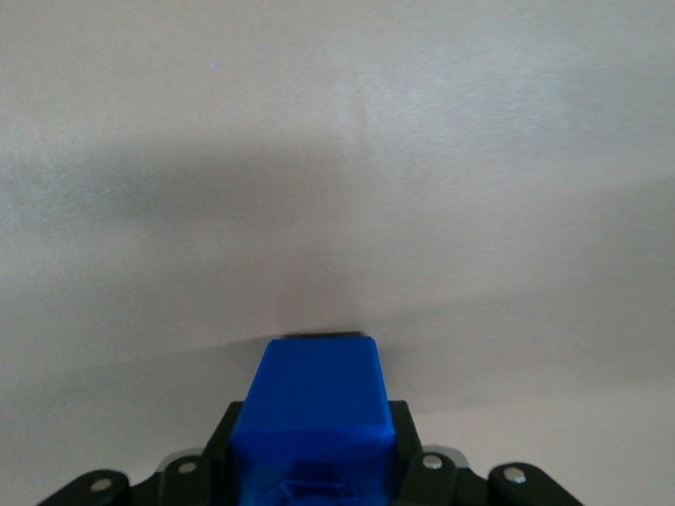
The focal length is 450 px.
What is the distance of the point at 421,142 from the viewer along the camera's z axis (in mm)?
183

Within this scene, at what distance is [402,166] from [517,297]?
78 mm

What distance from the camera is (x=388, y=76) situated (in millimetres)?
177

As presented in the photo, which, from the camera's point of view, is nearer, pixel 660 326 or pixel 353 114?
pixel 353 114

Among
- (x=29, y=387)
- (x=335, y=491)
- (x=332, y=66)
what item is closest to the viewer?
(x=335, y=491)

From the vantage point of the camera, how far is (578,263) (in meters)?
0.195

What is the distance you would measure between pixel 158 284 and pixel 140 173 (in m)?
0.046

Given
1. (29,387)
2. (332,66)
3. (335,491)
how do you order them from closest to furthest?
(335,491) < (332,66) < (29,387)

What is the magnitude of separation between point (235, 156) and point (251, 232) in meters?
0.031

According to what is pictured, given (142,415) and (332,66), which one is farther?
(142,415)

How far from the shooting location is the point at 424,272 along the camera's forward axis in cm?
19.4

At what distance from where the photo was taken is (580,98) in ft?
0.593

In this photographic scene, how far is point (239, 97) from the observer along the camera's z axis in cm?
17.7

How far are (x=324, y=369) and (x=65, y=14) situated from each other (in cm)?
16.2

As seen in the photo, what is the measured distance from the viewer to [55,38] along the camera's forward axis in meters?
0.171

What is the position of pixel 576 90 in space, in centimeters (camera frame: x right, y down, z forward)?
(9.8, -6.7, 18.0)

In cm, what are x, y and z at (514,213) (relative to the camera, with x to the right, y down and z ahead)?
(7.6, -1.7, 19.0)

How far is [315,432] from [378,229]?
9.6 centimetres

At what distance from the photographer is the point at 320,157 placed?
0.183 m

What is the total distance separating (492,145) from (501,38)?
0.136ft

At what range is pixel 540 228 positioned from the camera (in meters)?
0.192

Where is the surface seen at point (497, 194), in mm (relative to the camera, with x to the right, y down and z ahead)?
(68, -25, 188)

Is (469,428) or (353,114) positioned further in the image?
(469,428)
